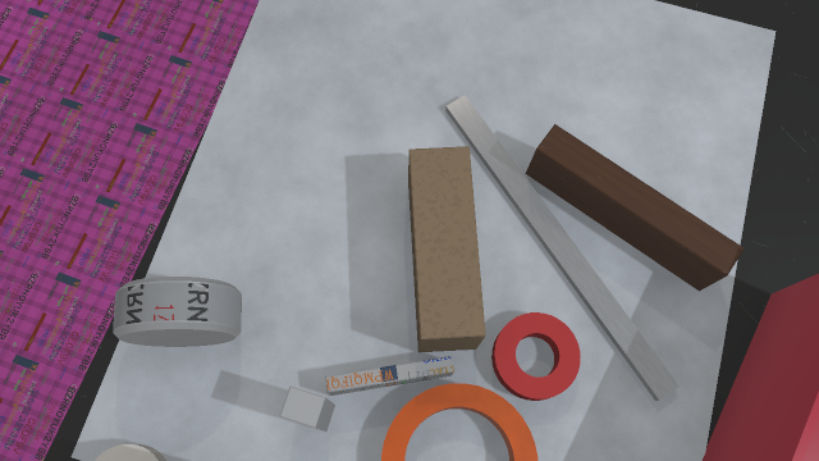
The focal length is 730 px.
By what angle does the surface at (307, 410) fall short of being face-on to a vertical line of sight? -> 0 degrees
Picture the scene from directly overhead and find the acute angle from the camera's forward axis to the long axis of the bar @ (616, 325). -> 35 degrees
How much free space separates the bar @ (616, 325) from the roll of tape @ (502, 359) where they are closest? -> 27 millimetres
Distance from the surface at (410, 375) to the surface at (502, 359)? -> 69 millimetres
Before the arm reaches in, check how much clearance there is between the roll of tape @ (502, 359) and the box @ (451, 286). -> 12 millimetres
